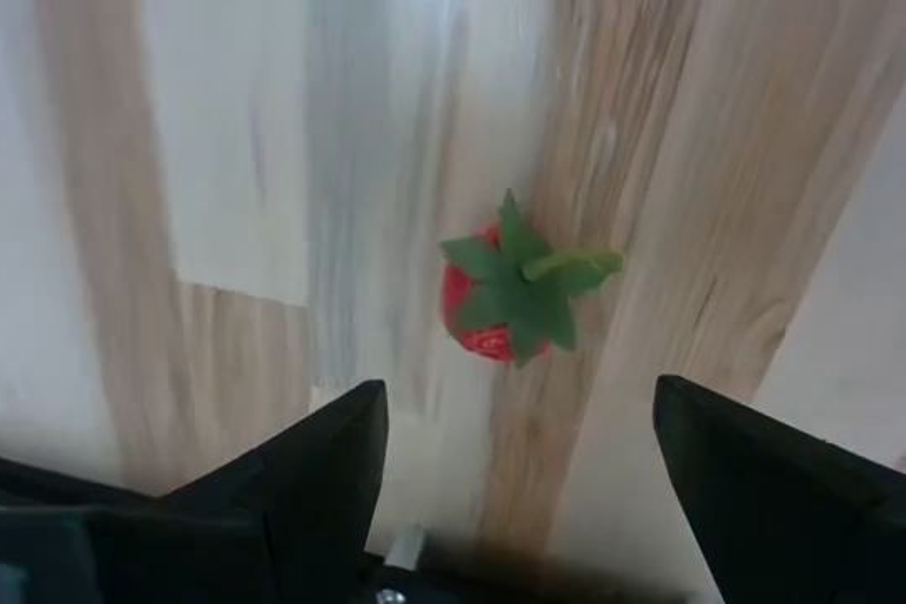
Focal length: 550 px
**From the wrist camera view, how far is the strawberry at x=514, y=279 from the fingertips? Answer in a sentence.**
The strawberry at x=514, y=279 sits 2.8 centimeters from the gripper's fingertips.

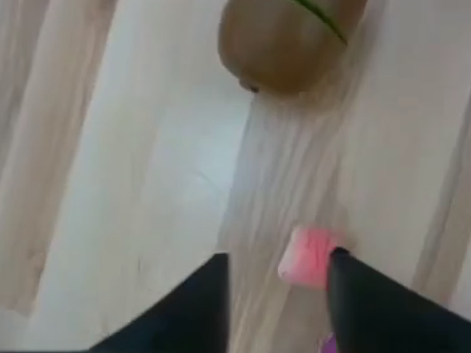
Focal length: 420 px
**From the wrist camera view, how far is the brown kiwi at x=291, y=17 from the fingertips? Answer in a sentence.**
The brown kiwi at x=291, y=17 sits 9.0 centimeters from the gripper's fingertips.

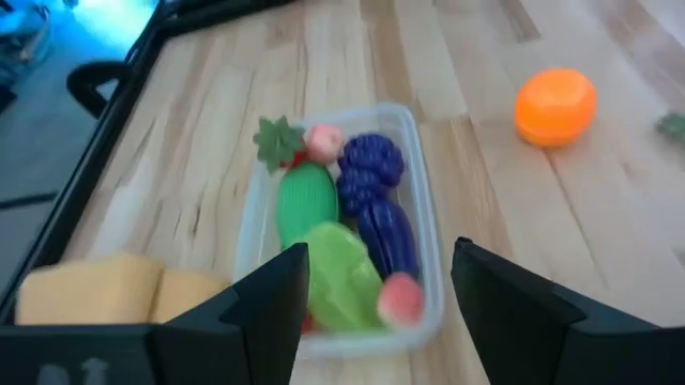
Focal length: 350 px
**From the wrist camera view, how far is the eggplant at x=383, y=226 from the fingertips? Answer in a sentence.**
The eggplant at x=383, y=226 sits 11.4 centimeters from the gripper's fingertips.

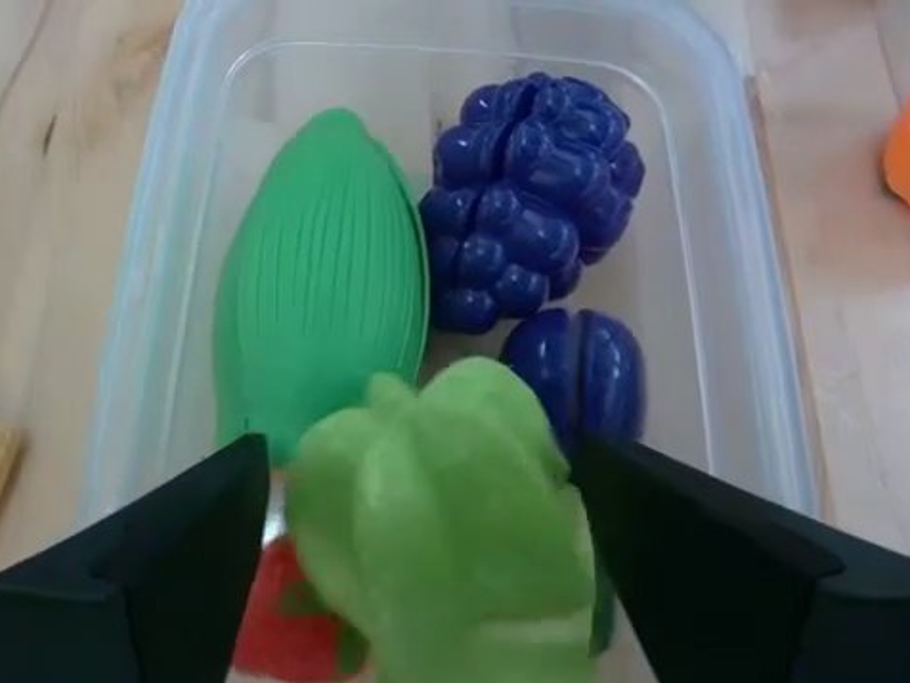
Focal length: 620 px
**From the wrist camera view, how far is the ribbed light-green toy vegetable at x=440, y=532 from the fingertips? Answer in a sentence.**
The ribbed light-green toy vegetable at x=440, y=532 sits 1.8 centimeters from the gripper's fingertips.

